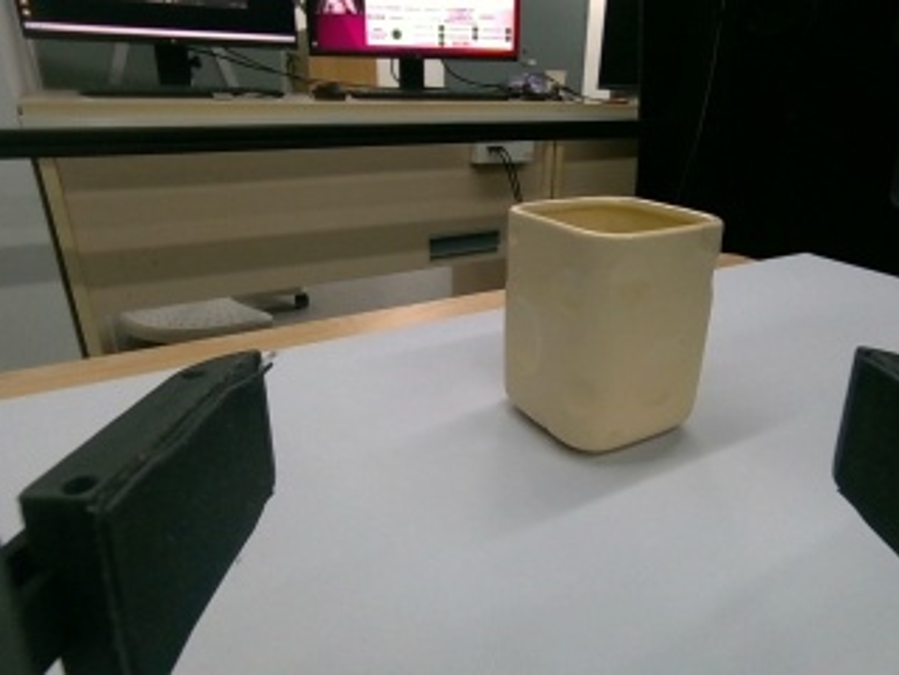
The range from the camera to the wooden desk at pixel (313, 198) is 139.8 cm.
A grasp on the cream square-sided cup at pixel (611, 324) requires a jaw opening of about 10.0 cm.
